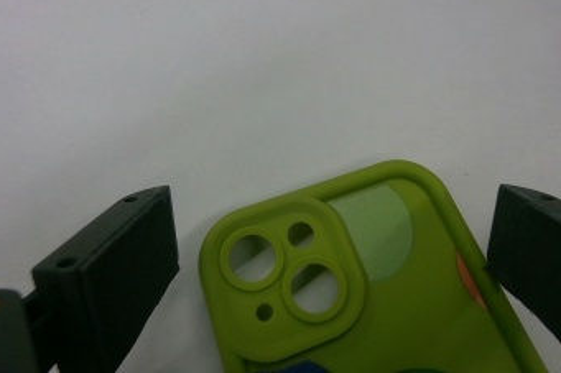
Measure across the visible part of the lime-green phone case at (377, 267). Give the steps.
Physical size ≈ 7.6 cm
Opposite edges: (199, 267), (482, 267)
Apparent size = 482 − 199 = 283 px
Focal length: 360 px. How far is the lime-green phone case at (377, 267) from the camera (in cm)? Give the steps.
Depth = focal length × physical size / apparent size = 360 × 7.6 / 283 = 9.7 cm
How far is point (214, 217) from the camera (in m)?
0.110
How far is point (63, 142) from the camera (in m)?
0.117
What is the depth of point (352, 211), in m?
0.104
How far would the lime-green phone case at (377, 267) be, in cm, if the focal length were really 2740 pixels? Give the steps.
Depth = focal length × physical size / apparent size = 2740 × 7.6 / 283 = 73.6 cm
